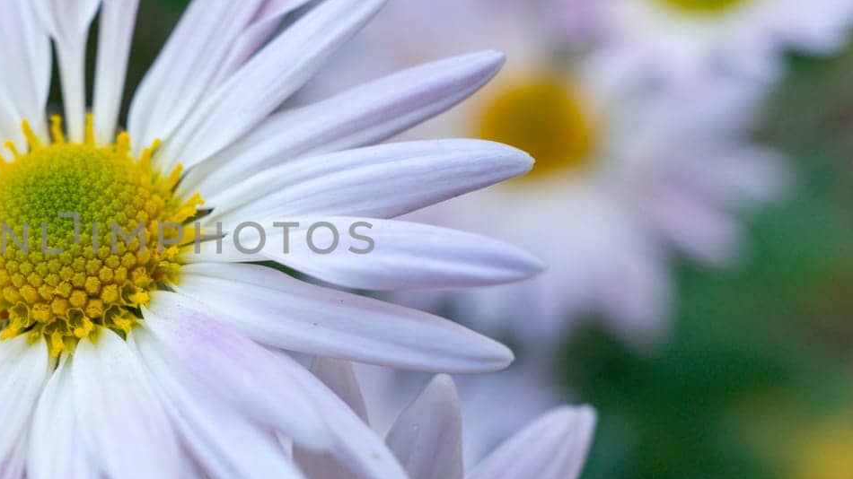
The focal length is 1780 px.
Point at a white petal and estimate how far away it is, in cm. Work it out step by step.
Position in the image: (336, 321)
Edges: (180, 283), (508, 364)
Span in pixels = sqrt((508 - 180)**2 + (364 - 283)**2) = 338 px
Actual span ~ 1.9 cm
Depth = focal length * actual span / span in pixels = 1780 * 1.9 / 338 = 10.0 cm
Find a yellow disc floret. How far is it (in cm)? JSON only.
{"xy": [71, 239], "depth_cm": 11.7}
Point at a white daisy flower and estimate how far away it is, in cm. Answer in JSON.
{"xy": [48, 246], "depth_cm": 11.7}
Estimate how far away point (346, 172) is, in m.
0.106
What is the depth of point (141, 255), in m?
0.116
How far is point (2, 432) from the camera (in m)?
0.105
